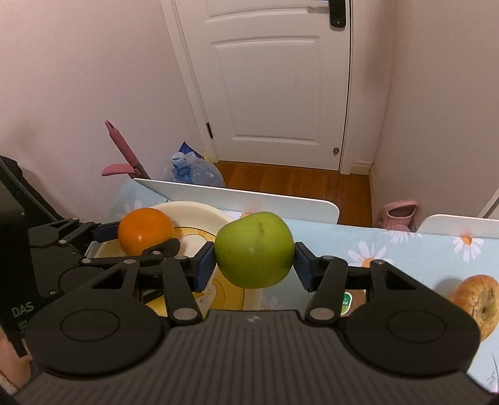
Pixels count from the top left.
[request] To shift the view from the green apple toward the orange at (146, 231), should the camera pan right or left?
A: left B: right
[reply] A
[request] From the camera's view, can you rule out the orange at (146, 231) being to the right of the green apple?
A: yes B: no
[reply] A
